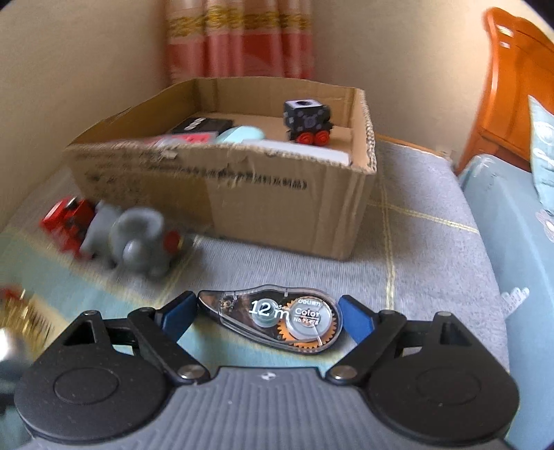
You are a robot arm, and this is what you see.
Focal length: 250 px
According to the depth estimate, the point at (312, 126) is 257 mm from the camera.
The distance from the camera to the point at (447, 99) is 725 mm.
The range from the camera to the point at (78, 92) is 286 mm.
